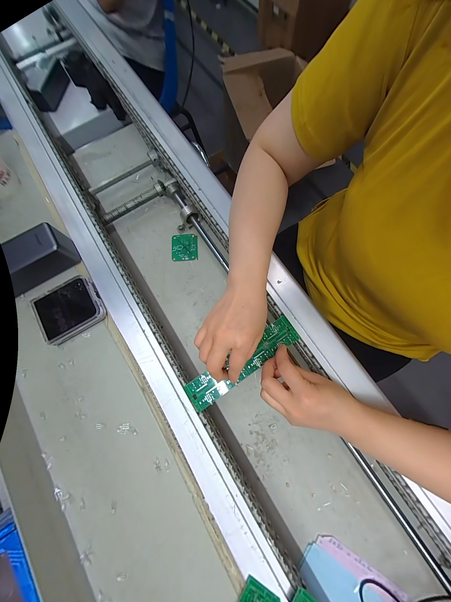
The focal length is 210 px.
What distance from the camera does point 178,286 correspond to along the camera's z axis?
1.471 ft

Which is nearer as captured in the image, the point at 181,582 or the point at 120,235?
the point at 181,582

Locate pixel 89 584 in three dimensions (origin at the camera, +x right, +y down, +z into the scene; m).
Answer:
(-0.160, 0.333, 0.242)

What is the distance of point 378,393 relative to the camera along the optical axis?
279 millimetres

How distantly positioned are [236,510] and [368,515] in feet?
0.833

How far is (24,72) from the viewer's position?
1.983ft

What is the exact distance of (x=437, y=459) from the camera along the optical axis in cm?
21.4

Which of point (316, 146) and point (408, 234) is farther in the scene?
point (316, 146)

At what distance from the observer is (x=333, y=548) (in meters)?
0.331

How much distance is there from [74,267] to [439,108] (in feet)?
1.512

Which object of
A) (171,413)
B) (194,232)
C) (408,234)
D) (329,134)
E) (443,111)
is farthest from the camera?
(194,232)

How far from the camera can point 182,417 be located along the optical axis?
0.283 meters

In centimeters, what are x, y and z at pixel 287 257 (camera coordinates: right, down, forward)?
(15.3, -10.7, 50.4)

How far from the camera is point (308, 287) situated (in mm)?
457

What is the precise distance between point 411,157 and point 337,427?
11.21 inches

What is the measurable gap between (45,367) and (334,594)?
1.854 ft

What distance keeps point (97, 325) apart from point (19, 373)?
0.127m

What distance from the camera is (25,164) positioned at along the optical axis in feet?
1.275

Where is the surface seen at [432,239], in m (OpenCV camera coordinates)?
(0.193, -0.057, 0.192)

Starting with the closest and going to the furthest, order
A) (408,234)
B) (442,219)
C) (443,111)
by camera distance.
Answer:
(443,111) < (442,219) < (408,234)

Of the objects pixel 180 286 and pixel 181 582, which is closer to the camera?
pixel 181 582

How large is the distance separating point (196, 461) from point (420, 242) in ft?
1.175

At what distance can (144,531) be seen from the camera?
256mm
